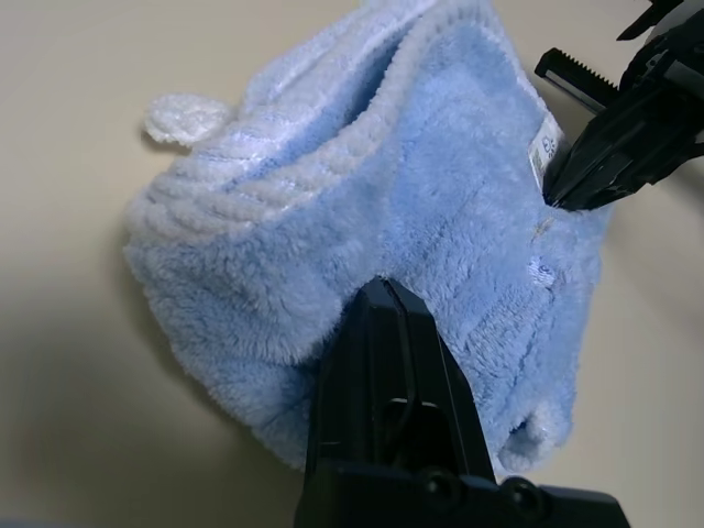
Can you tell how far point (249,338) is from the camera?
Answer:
0.101 meters
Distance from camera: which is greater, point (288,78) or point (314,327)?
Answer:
Point (288,78)
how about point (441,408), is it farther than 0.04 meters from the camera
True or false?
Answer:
True
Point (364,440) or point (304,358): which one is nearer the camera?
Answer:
Point (364,440)
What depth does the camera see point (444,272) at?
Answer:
0.129 meters
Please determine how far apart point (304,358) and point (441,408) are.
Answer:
0.037 meters
